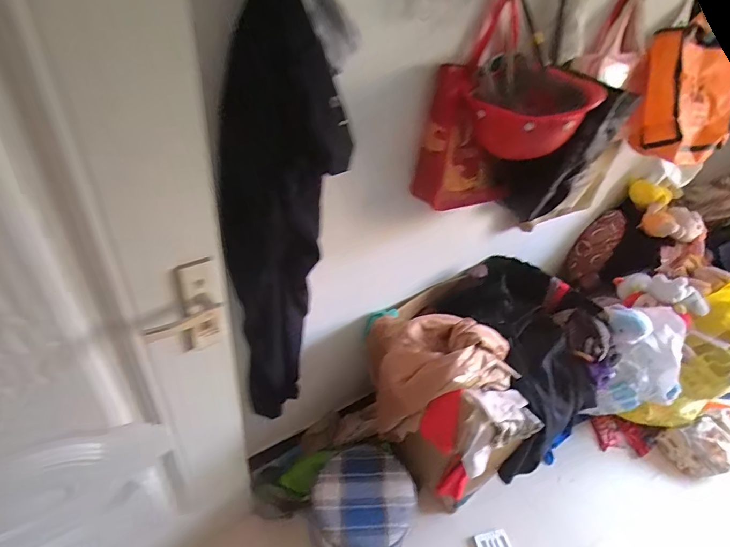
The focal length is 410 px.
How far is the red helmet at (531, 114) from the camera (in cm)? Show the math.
Edges: (472, 128), (607, 91)
Real size ≈ 28.0 cm
Size in the image = √((607 - 472)² + (128 - 91)²) = 140 px
Distance = focal length · real size / size in the image = 410 · 28.0 / 140 = 82.0 cm
